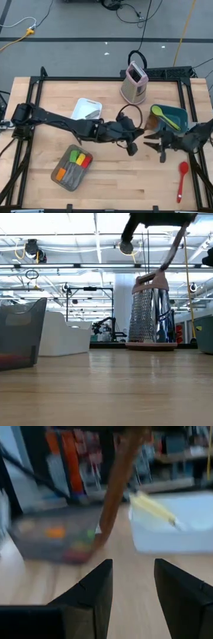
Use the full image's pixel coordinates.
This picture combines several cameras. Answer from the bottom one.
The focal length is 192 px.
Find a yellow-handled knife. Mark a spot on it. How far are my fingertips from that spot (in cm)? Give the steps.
Where the fingertips would meet: pixel (133, 566), depth ≈ 10.9 cm
Yellow-handled knife: pixel (154, 509), depth ≈ 44.4 cm
Ahead = object depth − fingertip depth = 44.4 − 10.9 = 33.5 cm
Right of the fingertips ≈ 8.1 cm
Down from the fingertips ≈ -7.5 cm
Straight-line distance = √(ahead² + right² + down²) = √(33.5² + 8.1² + (-7.5)²) = 35.3 cm
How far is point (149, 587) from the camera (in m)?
0.323
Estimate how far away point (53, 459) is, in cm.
245.4
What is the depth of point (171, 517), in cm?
42.7
